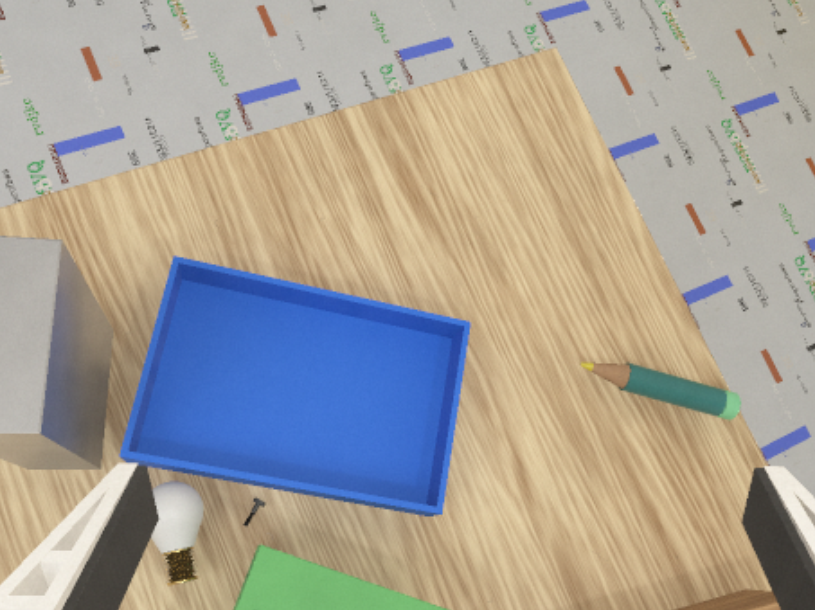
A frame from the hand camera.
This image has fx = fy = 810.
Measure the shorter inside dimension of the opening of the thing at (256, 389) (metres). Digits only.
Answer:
0.106
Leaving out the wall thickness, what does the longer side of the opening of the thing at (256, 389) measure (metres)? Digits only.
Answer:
0.167
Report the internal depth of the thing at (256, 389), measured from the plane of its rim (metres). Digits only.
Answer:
0.030
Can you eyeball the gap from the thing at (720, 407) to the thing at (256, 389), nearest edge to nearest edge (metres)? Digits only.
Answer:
0.081
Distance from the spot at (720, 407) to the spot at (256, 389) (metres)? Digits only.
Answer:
0.294
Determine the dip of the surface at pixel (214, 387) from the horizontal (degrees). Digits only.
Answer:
0
